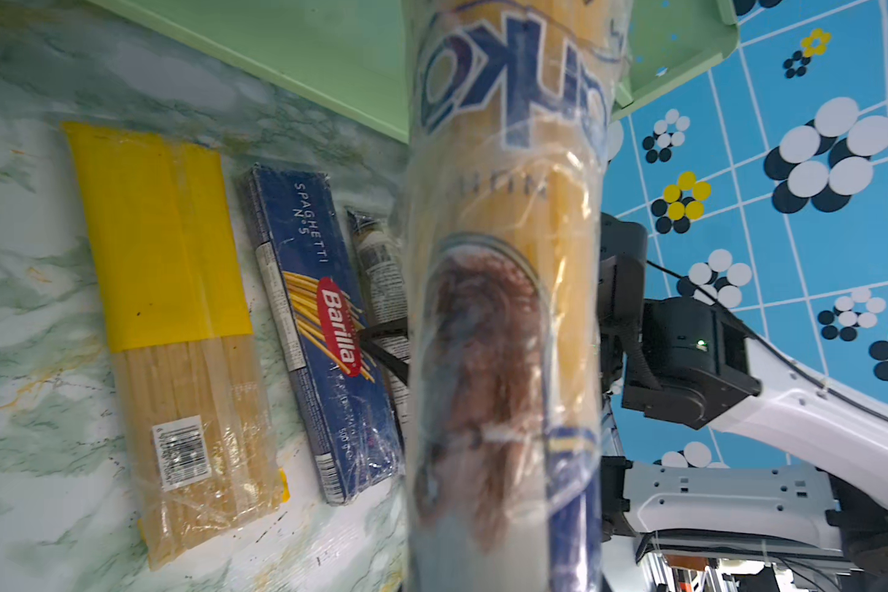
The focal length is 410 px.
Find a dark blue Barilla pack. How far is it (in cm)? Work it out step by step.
Position in the image: (310, 278)
Opposite edges: (280, 171), (368, 486)
Span in the image = sqrt((368 - 280)**2 + (486 - 171)**2) = 327 px
Real span ~ 26.6 cm
Depth = focal length * real span / span in the image = 410 * 26.6 / 327 = 33.4 cm
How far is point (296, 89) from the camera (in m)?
0.277
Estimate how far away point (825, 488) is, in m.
0.386
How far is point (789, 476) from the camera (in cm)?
40.6
